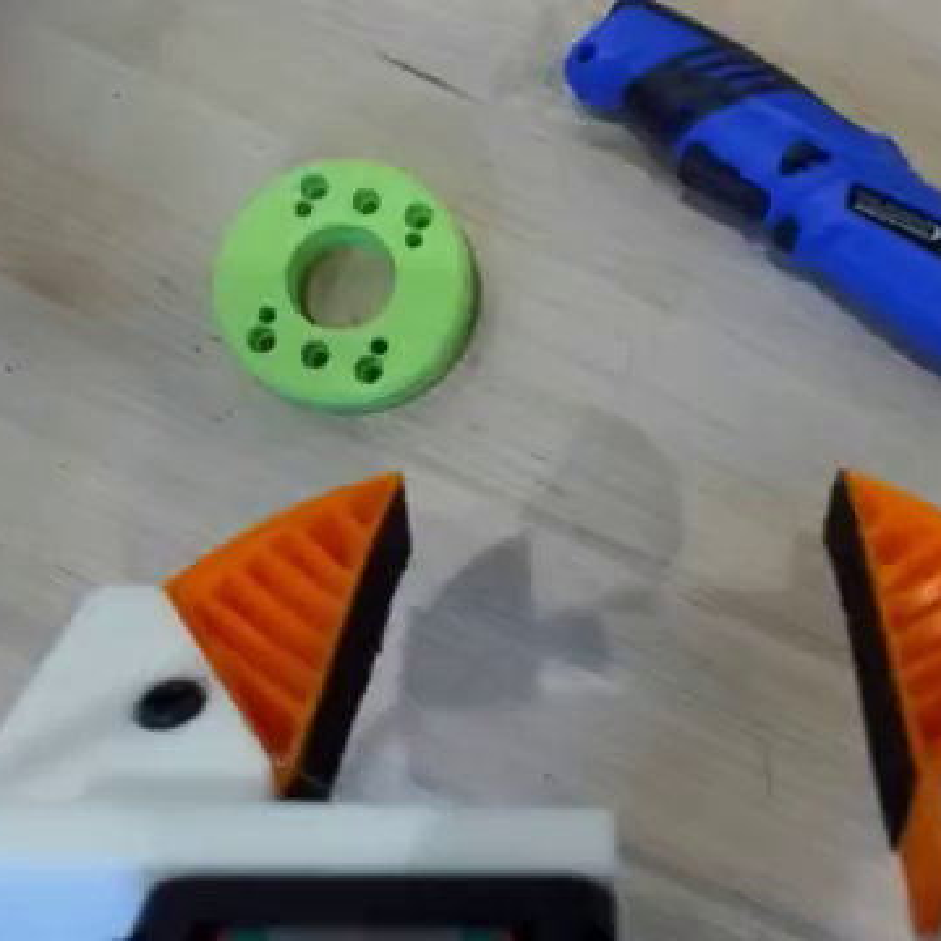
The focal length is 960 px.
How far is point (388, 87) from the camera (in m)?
0.364
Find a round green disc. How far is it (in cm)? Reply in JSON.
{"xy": [359, 367], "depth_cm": 32.9}
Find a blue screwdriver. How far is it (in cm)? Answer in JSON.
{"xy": [808, 179], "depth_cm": 32.0}
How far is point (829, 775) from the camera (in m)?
0.327
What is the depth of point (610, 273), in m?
0.354
